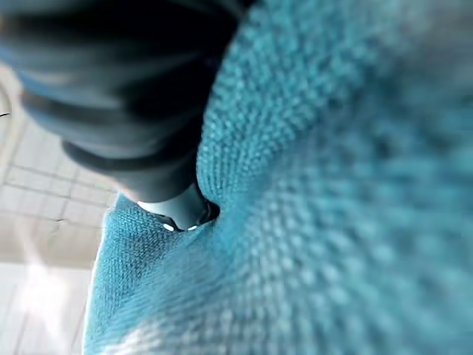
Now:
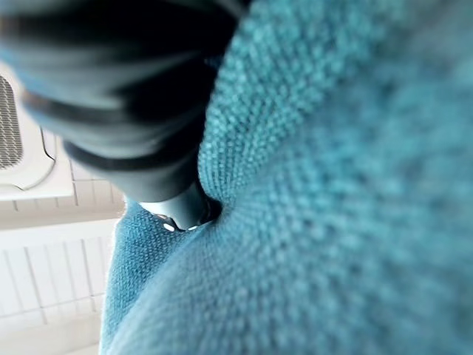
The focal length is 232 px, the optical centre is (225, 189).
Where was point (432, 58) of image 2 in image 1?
out of view
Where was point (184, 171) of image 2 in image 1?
on the gripper
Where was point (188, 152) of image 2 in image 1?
on the gripper
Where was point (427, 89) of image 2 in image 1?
out of view
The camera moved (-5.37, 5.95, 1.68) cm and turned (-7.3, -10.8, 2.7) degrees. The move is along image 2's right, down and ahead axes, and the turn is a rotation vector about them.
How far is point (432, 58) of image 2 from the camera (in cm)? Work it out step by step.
Match in image 1: out of view, so can't triangulate
Estimated depth ≈ 3.8 cm
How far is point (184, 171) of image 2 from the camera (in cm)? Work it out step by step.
Match in image 1: it moves with the camera, so can't triangulate
Estimated depth ≈ 7.7 cm
